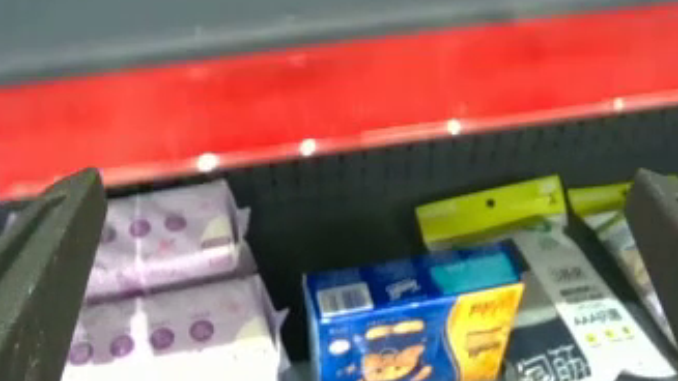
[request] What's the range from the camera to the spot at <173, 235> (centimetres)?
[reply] 62.5 centimetres
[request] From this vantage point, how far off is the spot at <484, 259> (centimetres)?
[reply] 53.4 centimetres
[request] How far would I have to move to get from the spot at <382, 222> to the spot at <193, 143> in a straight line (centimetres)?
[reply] 51.2 centimetres
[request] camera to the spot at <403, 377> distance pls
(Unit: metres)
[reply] 0.568 metres
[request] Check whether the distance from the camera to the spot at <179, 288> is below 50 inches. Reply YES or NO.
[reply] YES
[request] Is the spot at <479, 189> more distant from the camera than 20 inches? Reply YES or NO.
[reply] YES
